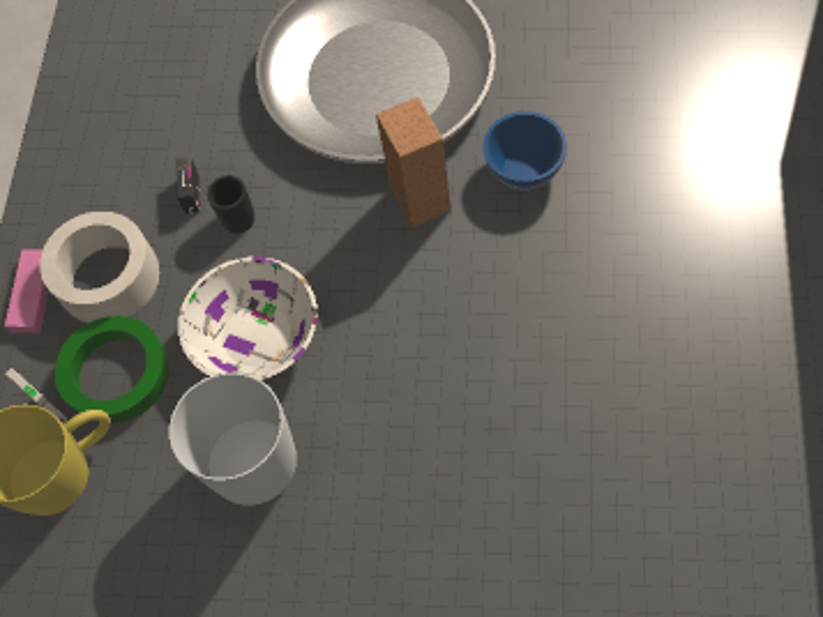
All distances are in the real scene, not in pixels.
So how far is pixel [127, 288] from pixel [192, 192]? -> 13.1 centimeters
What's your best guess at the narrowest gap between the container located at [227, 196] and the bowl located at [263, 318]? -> 5.5 centimeters
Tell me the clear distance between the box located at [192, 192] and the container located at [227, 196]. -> 2.4 centimeters
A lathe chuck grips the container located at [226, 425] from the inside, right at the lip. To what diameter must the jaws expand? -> 9.8 centimeters
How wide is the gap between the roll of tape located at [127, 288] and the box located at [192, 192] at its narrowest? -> 5.2 centimeters
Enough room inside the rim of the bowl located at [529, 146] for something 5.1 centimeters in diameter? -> yes
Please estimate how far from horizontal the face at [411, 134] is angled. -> 0 degrees
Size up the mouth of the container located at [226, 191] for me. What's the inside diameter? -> 3.5 centimeters
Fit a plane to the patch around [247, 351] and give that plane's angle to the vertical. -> 89 degrees
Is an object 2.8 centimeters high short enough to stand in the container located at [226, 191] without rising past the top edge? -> yes
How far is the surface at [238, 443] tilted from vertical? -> 89 degrees
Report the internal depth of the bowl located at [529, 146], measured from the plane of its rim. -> 4.2 centimeters
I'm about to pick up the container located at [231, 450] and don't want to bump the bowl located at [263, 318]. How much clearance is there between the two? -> 1.9 centimeters
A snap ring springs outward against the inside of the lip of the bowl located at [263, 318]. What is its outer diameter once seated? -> 13.0 centimeters
